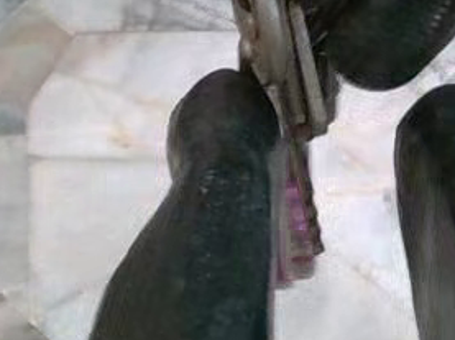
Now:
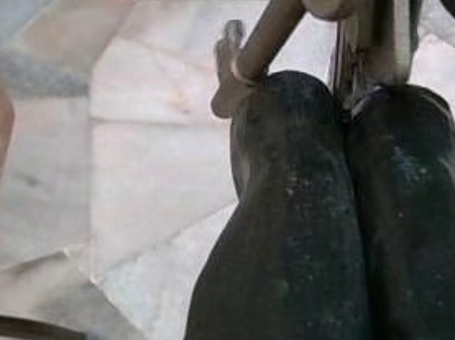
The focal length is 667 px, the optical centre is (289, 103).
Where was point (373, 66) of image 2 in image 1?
moved
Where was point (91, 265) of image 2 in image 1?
[30, 306]
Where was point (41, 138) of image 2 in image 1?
out of view
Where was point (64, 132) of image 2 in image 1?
[1, 170]
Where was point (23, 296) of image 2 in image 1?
out of view
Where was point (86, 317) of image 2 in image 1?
out of view
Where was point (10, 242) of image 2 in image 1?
out of view
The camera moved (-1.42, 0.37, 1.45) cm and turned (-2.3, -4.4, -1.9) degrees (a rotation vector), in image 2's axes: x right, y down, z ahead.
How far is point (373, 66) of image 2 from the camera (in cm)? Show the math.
Match in image 1: it moved, so can't triangulate
Estimated depth: about 8.2 cm
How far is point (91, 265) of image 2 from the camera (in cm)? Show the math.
Match in image 1: (30, 306)
Lens distortion: small
Corrected for the turn = (30, 306) rotated by (2.3, 4.4, 1.9) degrees = (84, 265)
Shift in x = 84 - 91 = -7 px, too small to triangulate
Estimated depth: about 85.9 cm
